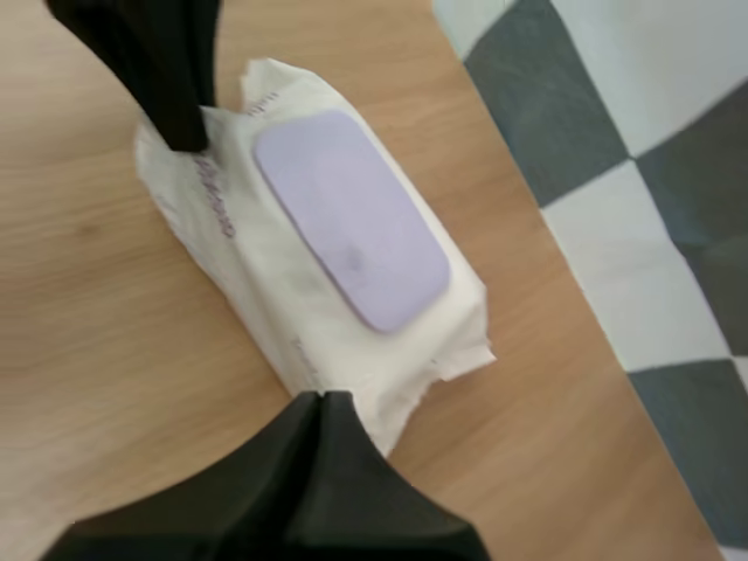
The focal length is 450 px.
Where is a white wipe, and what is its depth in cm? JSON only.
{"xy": [214, 198], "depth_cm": 21.1}
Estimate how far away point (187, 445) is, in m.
0.235
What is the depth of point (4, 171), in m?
0.237
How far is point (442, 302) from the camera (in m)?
0.244
